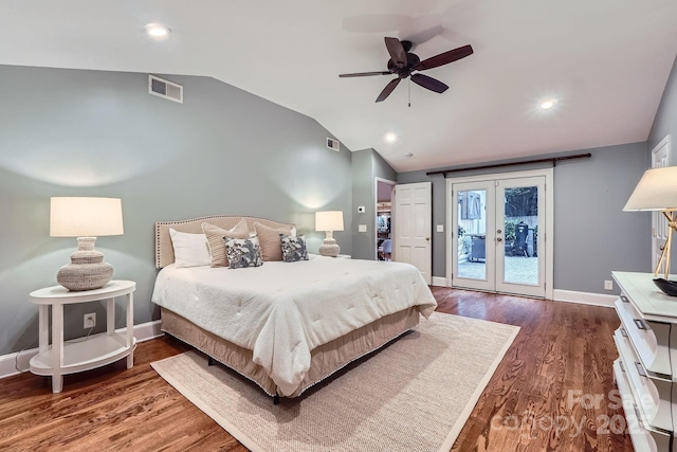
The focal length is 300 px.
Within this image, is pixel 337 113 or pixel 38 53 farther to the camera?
pixel 337 113

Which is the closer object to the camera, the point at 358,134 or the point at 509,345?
the point at 509,345

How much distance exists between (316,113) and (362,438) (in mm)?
4197

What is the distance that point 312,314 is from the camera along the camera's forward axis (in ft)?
6.53

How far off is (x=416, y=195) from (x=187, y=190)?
4041 millimetres

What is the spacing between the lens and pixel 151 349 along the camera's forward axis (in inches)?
111

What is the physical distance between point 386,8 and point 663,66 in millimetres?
2715

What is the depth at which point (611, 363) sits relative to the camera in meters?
2.51

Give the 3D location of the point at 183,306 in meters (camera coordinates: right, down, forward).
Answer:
(-1.34, 0.69, 2.61)

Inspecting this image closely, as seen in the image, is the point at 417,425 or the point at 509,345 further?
the point at 509,345

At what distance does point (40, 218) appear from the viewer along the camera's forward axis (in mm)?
2490

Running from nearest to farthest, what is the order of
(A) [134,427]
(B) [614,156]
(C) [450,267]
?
1. (A) [134,427]
2. (B) [614,156]
3. (C) [450,267]

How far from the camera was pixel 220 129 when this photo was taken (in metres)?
3.71

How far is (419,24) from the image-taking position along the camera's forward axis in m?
2.60

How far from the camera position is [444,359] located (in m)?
2.61

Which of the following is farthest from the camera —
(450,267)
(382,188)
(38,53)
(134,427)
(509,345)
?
(382,188)

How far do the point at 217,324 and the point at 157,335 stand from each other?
1.45 metres

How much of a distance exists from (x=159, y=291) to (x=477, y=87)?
4.08 meters

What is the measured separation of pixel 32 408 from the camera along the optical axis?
1.93m

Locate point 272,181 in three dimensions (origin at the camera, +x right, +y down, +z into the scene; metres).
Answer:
(-0.94, -0.63, 4.32)

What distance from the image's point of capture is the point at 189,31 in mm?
2406

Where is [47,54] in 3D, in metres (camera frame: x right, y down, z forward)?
(-2.24, -1.32, 2.33)

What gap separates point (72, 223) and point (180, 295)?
0.95 metres
